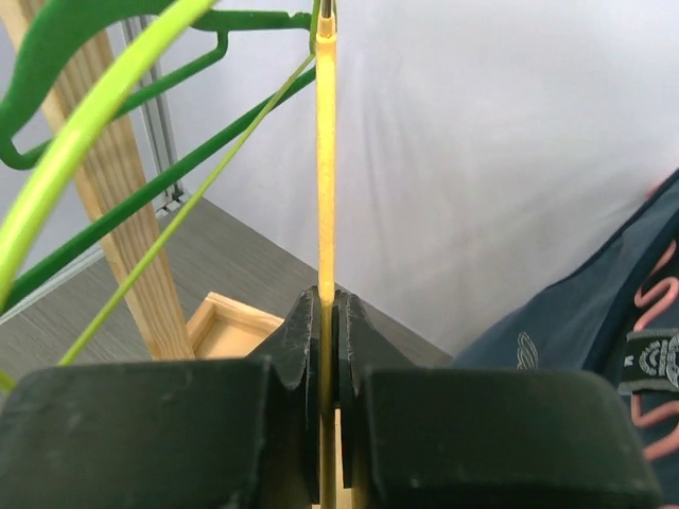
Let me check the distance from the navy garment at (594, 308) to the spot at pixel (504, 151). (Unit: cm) approx. 17.5 centimetres
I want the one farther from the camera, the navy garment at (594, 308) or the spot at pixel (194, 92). the spot at pixel (194, 92)
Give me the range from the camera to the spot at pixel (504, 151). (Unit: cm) approx. 40.9 centimetres
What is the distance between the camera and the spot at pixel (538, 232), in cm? approx. 44.0 centimetres
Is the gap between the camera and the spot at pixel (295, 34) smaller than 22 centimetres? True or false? false
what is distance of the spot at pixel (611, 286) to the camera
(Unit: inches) approx. 11.9 inches
